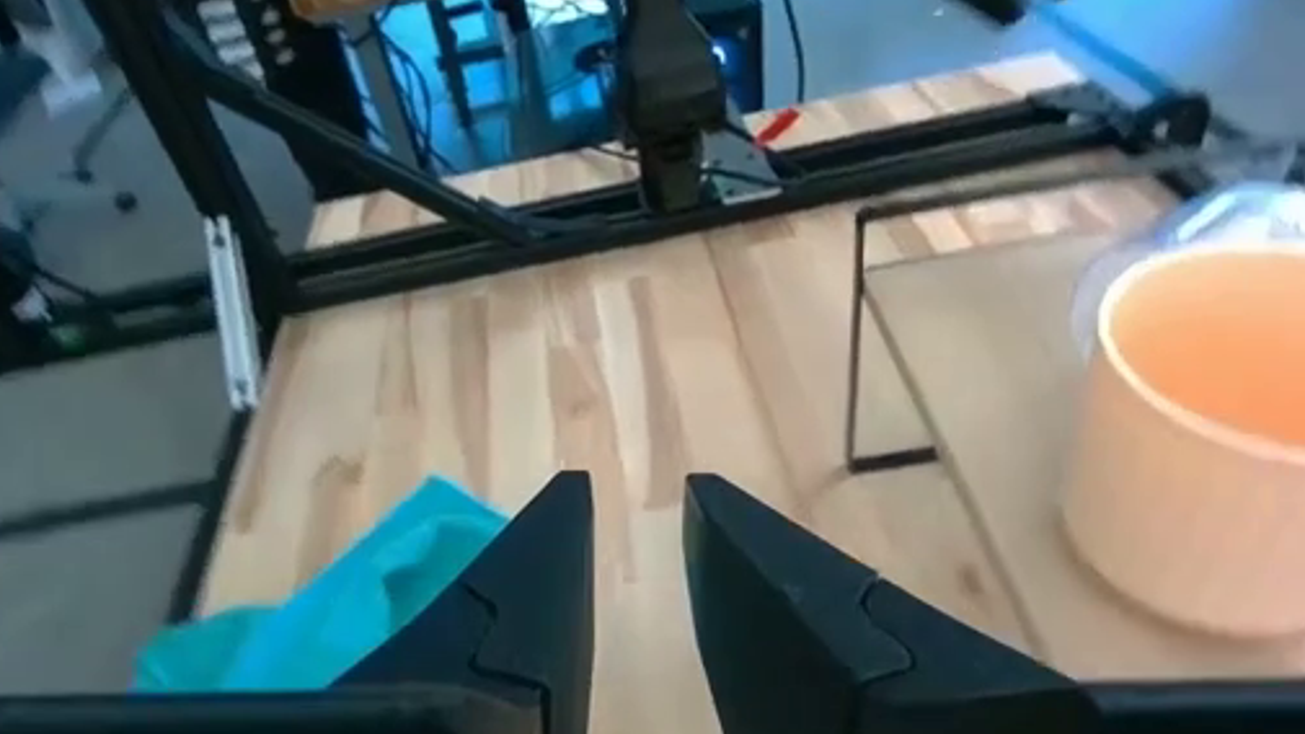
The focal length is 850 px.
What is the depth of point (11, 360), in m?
0.753
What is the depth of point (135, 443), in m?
2.000
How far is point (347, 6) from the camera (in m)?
1.568
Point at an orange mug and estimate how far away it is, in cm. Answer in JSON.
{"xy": [1239, 458], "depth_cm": 20.3}
